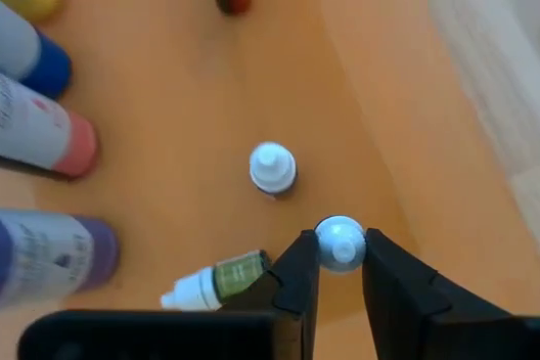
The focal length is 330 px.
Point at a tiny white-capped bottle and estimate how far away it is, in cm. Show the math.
Pixel: (272, 163)
Edges: (273, 142), (273, 194)
Span in pixels = 194 - 142 = 52 px
Actual span ≈ 2.0 cm
Distance = focal length · actual span / span in pixels = 330 · 2.0 / 52 = 12.7 cm
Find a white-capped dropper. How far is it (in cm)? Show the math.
Pixel: (339, 230)
Edges: (336, 216), (347, 271)
Span in pixels = √((347 - 336)² + (271 - 216)²) = 56 px
Actual span ≈ 1.7 cm
Distance = focal length · actual span / span in pixels = 330 · 1.7 / 56 = 10.0 cm
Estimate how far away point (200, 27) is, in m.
0.170
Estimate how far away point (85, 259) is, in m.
0.131
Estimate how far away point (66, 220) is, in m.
0.130
